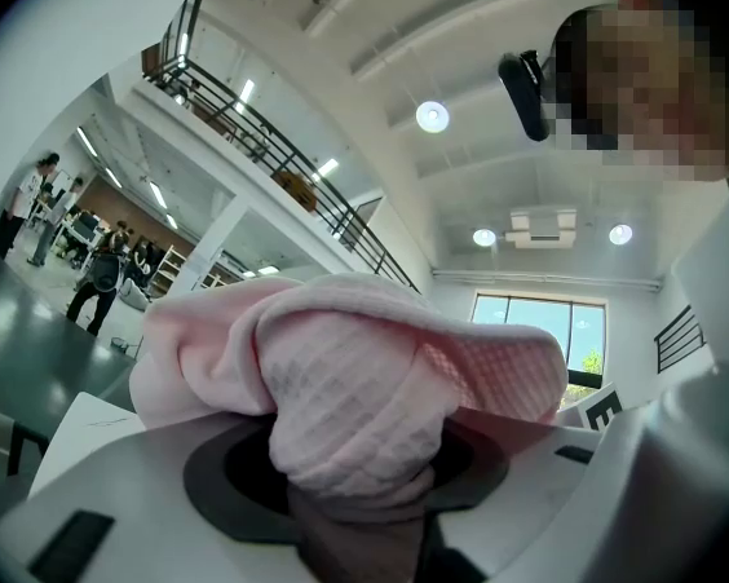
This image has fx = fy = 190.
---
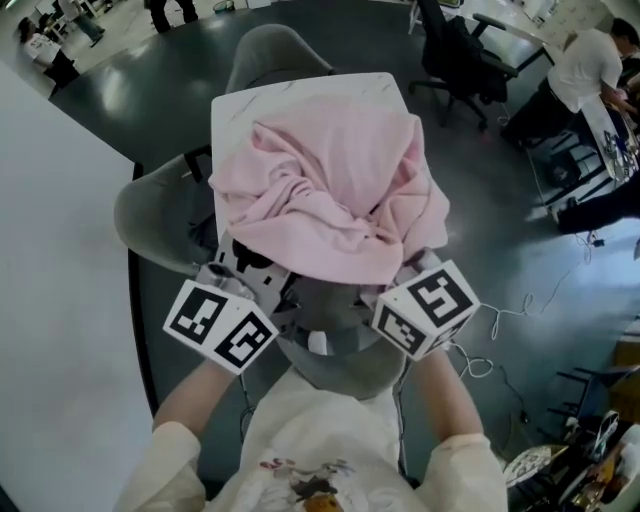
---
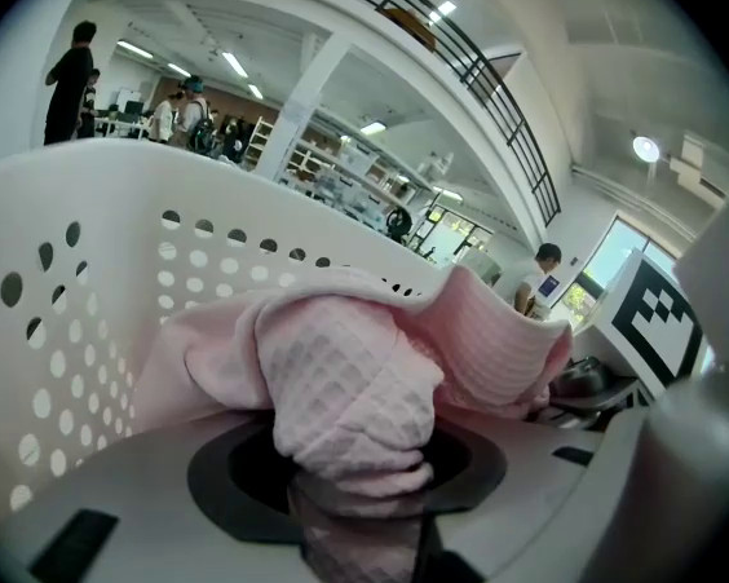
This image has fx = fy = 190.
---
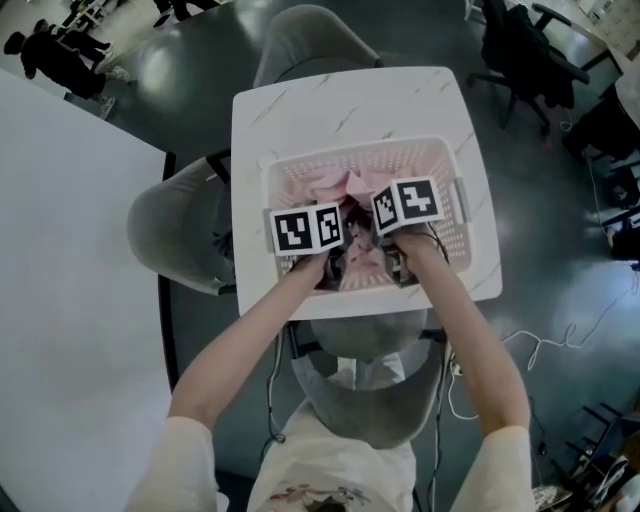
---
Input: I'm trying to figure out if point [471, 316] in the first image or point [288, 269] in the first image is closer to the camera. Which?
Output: point [288, 269] in the first image
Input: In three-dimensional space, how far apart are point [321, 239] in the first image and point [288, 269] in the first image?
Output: about 4.9 feet
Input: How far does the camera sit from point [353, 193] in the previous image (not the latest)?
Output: about 7.4 feet
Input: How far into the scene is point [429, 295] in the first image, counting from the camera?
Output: about 19.8 feet
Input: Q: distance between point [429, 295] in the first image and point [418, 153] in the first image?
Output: about 13.2 feet
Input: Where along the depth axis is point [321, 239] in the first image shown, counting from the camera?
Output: about 9.5 feet
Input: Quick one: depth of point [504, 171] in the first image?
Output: about 11.6 feet
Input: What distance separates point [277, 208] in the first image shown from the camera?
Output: about 8.0 feet
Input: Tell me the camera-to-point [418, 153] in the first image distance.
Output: about 14.0 feet
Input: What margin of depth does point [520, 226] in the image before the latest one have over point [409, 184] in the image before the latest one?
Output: about 2.8 feet
